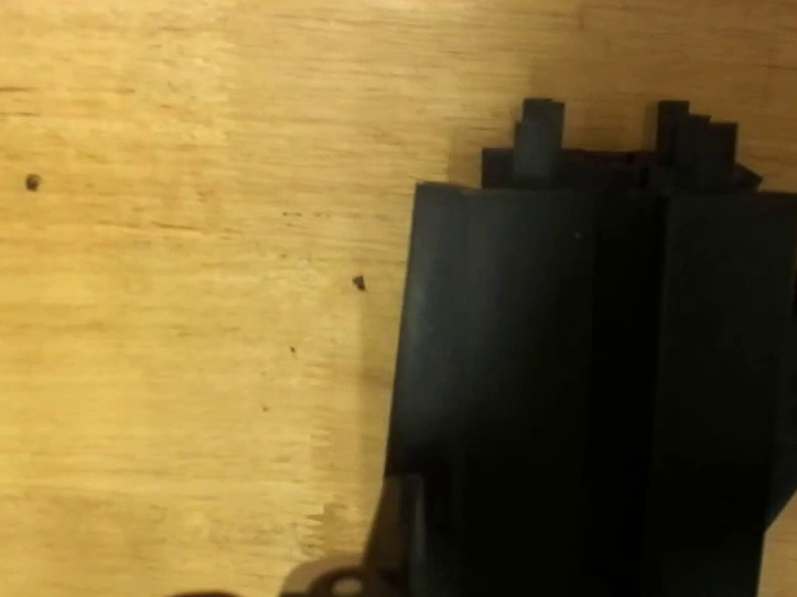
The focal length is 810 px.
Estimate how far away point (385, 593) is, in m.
0.112
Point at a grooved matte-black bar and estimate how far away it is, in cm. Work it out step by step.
Location: (723, 431)
Endpoints: (653, 431), (775, 440)
Apparent size = sqrt((775 - 653)**2 + (440 - 431)**2) = 122 px
True size ~ 2.5 cm
Distance = focal length * true size / apparent size = 810 * 2.5 / 122 = 16.6 cm
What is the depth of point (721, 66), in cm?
20.8
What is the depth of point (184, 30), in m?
0.210
